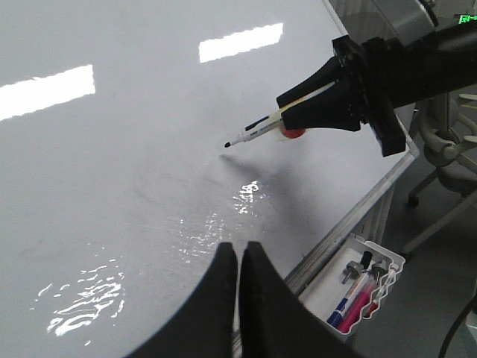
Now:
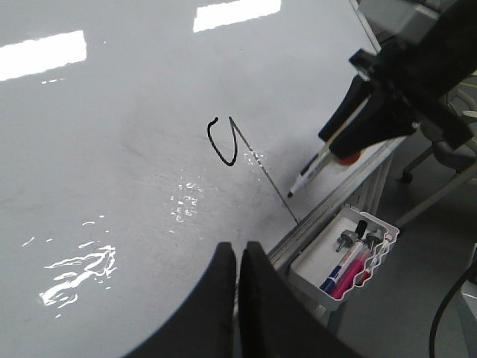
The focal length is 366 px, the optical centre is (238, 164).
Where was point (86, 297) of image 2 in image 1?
[99, 339]
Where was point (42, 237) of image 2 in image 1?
[59, 283]
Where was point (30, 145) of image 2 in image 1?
[49, 196]
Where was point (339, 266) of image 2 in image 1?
[345, 299]
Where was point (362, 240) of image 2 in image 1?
[368, 271]
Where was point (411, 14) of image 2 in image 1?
moved
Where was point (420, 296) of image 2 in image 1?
[432, 324]
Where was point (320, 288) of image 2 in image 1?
[327, 322]
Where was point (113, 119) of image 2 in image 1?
[125, 167]
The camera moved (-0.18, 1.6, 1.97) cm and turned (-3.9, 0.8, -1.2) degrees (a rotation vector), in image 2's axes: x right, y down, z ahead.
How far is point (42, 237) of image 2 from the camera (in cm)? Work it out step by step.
Match in image 1: (59, 283)
Lens distortion: small
Corrected for the turn = (59, 283) rotated by (3.9, -0.8, 1.2) degrees = (54, 253)
Disparity in y = 253 − 237 = 16 px
Pixels from centre = 253 − 164 = 89 px
Depth = (focal length × move down − pixels from centre × move ahead) ÷ disparity = (366 × 1.6 − 89 × 1.97) ÷ 16 = (585.6 − 175.33) ÷ 16 = 410.27 ÷ 16 = 25.6 cm
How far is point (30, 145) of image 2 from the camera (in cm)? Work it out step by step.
Match in image 1: (49, 196)
Lens distortion: small
Corrected for the turn = (49, 196) rotated by (3.9, -0.8, 1.2) degrees = (43, 167)
Disparity in y = 167 − 145 = 22 px
Pixels from centre = 167 − 164 = 3 px
Depth = (focal length × move down − pixels from centre × move ahead) ÷ disparity = (366 × 1.6 − 3 × 1.97) ÷ 22 = (585.6 − 5.91) ÷ 22 = 579.69 ÷ 22 = 26.3 cm
